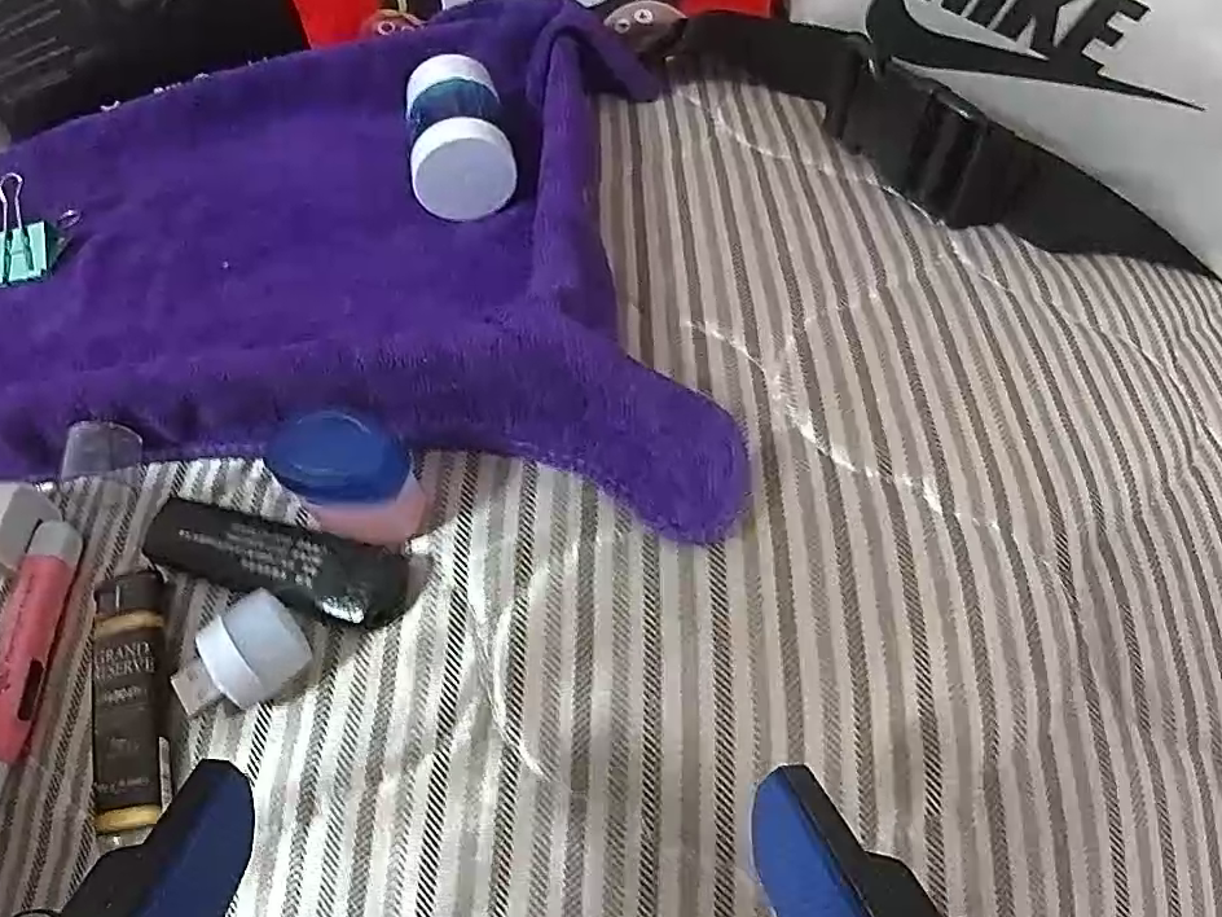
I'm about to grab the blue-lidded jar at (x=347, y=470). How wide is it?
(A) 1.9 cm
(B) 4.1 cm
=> (B)
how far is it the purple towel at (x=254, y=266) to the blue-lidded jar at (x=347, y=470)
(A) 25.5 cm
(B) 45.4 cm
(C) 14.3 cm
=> (C)
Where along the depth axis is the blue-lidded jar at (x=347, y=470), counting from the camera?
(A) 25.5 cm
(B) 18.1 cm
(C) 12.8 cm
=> (B)
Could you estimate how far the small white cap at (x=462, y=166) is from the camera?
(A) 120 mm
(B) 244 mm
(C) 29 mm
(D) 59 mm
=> (B)
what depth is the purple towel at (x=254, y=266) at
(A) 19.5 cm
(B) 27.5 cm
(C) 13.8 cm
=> (B)
